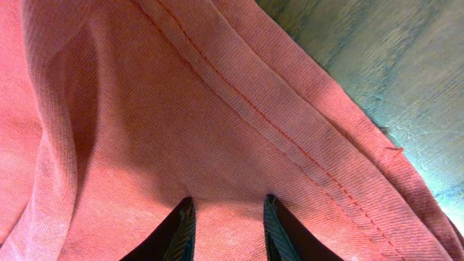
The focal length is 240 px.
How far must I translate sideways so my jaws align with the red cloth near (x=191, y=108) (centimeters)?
left: 1.4
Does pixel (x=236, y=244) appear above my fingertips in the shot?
no
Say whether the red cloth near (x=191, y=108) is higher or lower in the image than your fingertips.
higher
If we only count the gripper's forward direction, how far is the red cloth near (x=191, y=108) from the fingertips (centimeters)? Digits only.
0.7
